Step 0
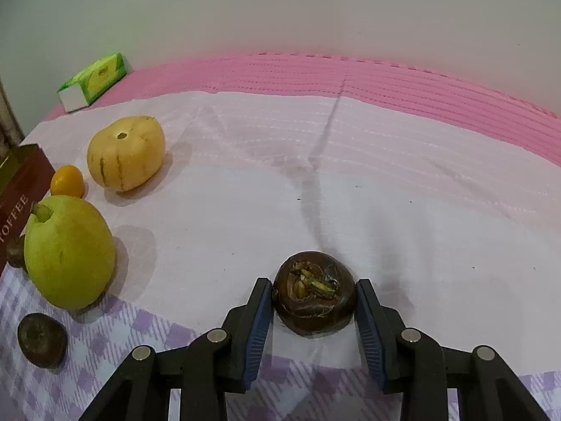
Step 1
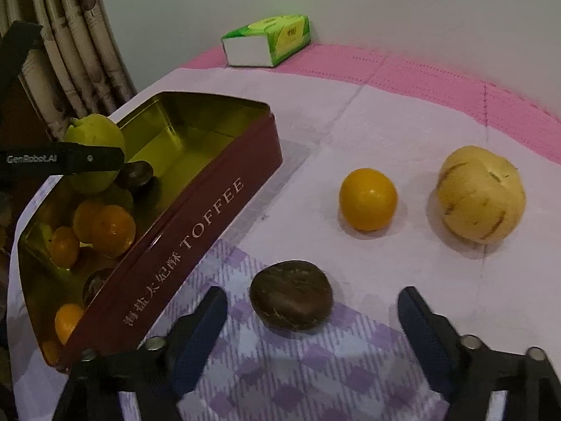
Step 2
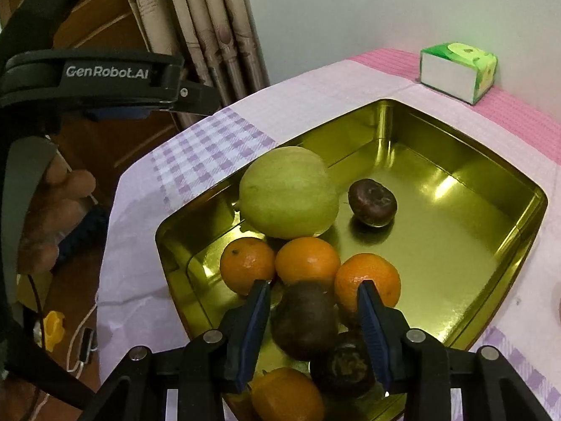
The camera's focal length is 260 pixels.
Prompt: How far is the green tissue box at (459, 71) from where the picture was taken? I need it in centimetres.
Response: 27.3 centimeters

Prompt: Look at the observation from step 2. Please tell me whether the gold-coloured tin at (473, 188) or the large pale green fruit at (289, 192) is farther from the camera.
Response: The gold-coloured tin

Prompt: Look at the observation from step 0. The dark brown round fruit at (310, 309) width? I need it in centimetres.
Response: 3.5 centimeters

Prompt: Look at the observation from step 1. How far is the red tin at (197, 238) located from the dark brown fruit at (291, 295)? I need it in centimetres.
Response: 7.5 centimeters

